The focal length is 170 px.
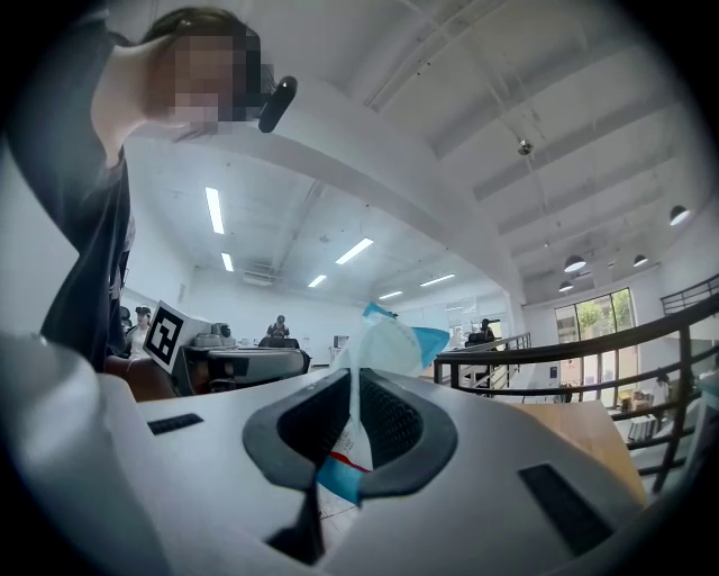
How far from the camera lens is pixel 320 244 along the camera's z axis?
172.25 inches

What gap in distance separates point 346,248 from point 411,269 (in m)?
2.75

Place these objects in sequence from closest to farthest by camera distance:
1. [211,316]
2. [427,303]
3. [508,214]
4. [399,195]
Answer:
[399,195] → [508,214] → [211,316] → [427,303]

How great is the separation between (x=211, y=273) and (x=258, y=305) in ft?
6.68

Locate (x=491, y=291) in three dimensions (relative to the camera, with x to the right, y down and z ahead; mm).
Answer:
(4472, 197, 4915)

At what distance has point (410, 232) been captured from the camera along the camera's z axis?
4008mm

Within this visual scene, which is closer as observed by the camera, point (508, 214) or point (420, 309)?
point (508, 214)

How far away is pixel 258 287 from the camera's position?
5.60 meters

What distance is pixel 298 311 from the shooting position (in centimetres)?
614.7

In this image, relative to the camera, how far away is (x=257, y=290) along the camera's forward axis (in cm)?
554.8

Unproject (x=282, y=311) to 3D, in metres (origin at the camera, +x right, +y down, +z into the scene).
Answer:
(-2.811, 0.910, 5.855)

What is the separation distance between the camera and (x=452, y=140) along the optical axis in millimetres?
1772

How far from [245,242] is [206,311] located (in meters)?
2.85

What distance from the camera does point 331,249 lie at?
461.4 cm

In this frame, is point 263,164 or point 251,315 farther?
point 251,315

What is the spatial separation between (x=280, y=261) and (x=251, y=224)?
72.08 inches

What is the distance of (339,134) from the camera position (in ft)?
3.41
